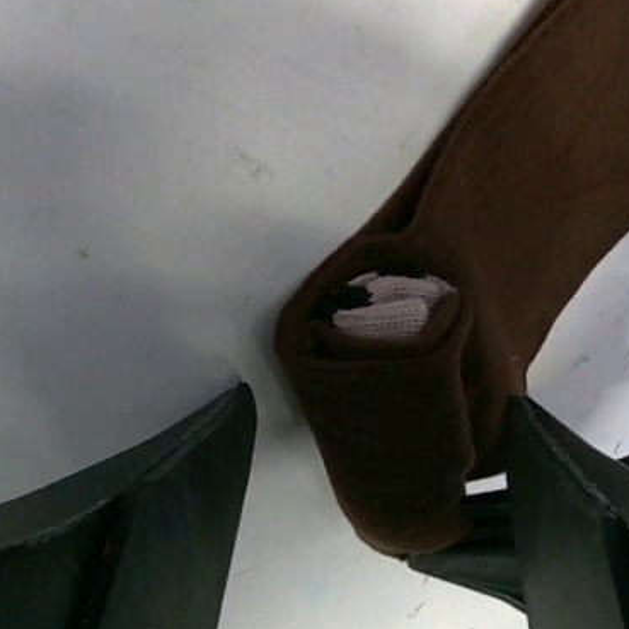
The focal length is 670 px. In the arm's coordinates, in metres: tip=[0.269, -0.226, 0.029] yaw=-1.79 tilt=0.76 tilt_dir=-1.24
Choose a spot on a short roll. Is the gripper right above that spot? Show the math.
Short roll: at (382, 408)
Spot straight below the gripper: (376, 405)
Offset right in the image ≈ -0.001 m
Offset up in the image ≈ 0.002 m
Image right, in the arm's axes = (cos(yaw), sin(yaw)) = (cos(-1.79), sin(-1.79)) = (-0.217, -0.976)
Image up, in the arm's axes = (-sin(yaw), cos(yaw)) = (0.976, -0.217)
Move = offset right × image right + offset up × image up = -0.001 × (-0.217, -0.976) + 0.002 × (0.976, -0.217) = (0.002, 0.001) m
Target = tip + move = (0.269, -0.226) + (0.002, 0.001) = (0.271, -0.225) m
Length of the move = √(0.002² + 0.001²) = 0.002 m
Lined up (within 0.02 m)? 0.002 < 0.02, so yes
